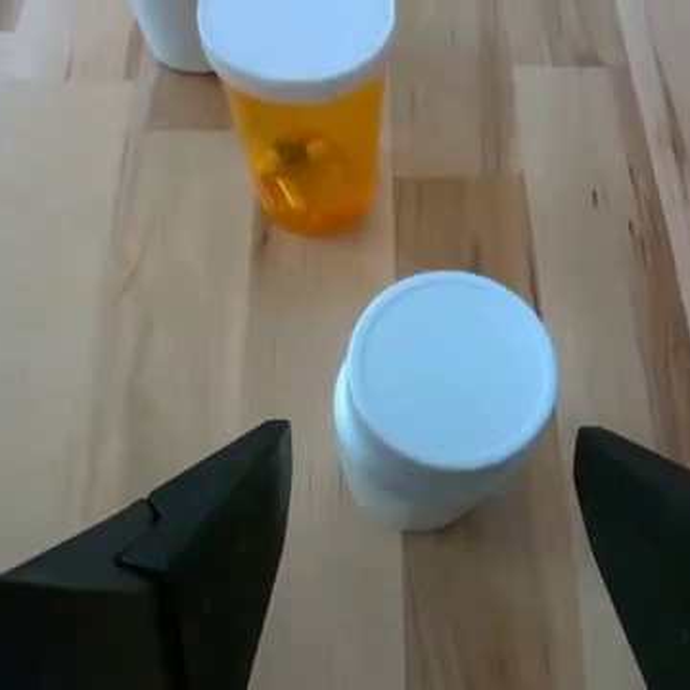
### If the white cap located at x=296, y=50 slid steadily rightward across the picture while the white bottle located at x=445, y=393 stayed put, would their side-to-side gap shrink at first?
yes

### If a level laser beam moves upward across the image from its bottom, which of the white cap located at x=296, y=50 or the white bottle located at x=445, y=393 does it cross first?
the white bottle

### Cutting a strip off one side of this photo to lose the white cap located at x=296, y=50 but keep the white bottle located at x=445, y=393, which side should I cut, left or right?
left

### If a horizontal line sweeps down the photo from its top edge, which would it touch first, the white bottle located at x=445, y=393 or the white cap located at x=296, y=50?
the white cap

